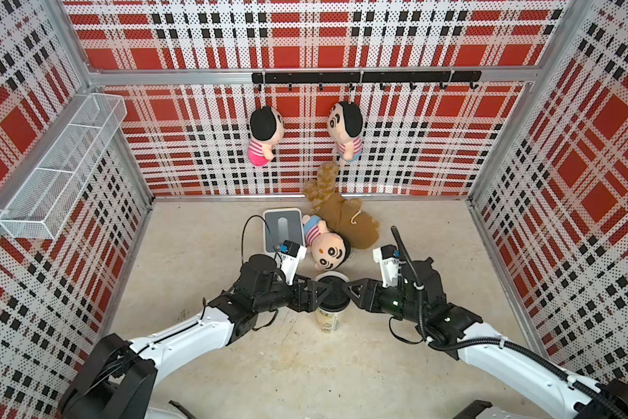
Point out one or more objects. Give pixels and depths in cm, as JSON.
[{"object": "blue striped hanging plush doll", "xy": [345, 121], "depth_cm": 93.3}, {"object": "pink hanging plush doll", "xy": [265, 126], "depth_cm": 95.9}, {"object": "brown plush teddy bear", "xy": [343, 215], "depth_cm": 103.4}]
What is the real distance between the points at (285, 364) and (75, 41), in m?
0.946
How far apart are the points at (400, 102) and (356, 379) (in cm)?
77.2
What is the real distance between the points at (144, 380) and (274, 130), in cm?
70.1
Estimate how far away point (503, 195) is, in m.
1.123
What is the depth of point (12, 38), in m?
0.693
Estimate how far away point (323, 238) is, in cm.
100.2
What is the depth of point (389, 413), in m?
0.801
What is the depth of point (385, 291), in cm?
71.8
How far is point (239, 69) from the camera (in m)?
0.920
